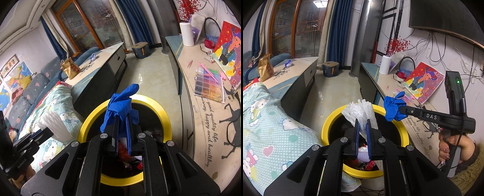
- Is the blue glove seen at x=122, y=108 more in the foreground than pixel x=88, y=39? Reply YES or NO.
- YES
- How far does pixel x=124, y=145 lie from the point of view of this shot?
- Estimated at 344 millimeters.
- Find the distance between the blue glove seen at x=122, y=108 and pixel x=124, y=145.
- Looks like 297 millimeters.
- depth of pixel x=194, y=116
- 221 millimeters from the camera.
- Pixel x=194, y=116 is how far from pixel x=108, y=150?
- approx 292 millimeters
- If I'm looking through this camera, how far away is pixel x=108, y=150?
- Estimated at 67 millimeters.
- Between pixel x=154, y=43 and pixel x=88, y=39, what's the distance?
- Around 1764 millimeters.
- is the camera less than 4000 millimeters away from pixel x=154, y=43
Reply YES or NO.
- YES
